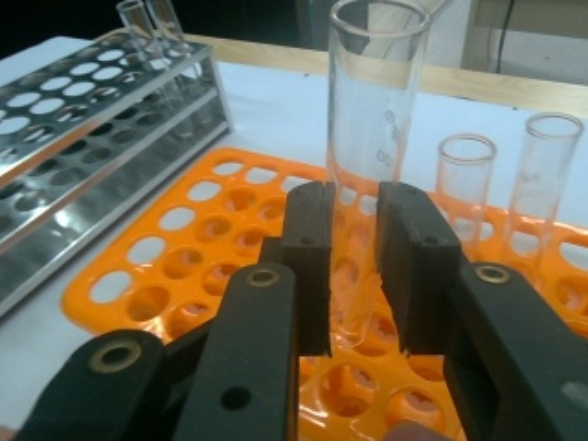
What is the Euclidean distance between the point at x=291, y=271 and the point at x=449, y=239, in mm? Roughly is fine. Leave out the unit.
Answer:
32
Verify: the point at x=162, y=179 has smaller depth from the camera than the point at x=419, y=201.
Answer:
no
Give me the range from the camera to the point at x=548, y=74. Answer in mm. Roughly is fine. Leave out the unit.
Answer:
1375
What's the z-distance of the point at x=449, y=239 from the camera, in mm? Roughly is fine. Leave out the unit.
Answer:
77
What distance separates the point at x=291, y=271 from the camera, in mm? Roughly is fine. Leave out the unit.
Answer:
76
